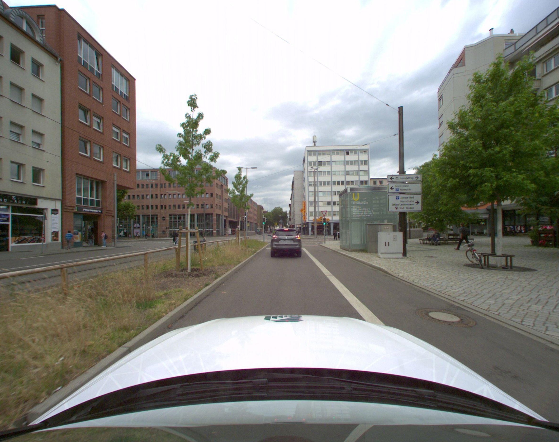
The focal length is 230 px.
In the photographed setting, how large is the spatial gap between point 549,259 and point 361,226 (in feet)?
28.0

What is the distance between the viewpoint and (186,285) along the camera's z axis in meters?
6.08

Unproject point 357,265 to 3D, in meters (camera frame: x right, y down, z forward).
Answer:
(3.46, 1.94, 10.14)

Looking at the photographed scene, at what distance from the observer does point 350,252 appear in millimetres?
15088

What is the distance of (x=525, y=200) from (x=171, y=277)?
49.2ft

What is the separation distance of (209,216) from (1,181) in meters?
53.9

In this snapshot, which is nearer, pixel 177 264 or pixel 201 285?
pixel 201 285

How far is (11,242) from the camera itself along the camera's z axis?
1735cm

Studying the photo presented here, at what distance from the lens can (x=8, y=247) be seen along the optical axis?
683 inches

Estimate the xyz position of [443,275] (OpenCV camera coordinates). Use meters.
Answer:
(5.21, 1.72, 7.27)

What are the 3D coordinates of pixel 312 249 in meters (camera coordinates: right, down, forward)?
(2.76, 2.40, 19.40)

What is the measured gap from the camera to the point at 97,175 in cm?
2518

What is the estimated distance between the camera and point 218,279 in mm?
6656

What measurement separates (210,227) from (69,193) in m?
48.6

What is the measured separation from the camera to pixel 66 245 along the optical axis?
21.5 m

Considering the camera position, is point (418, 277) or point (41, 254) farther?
point (41, 254)

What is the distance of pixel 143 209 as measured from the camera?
68.0 metres

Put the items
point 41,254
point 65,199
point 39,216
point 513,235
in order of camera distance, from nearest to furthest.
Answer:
point 41,254 → point 39,216 → point 65,199 → point 513,235

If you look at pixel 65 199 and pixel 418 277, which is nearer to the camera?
pixel 418 277

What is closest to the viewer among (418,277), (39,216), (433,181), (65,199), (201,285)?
(201,285)

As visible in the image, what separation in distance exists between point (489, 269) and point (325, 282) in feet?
21.4

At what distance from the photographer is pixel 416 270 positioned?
8.11 meters

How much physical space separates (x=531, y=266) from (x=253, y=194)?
14778mm
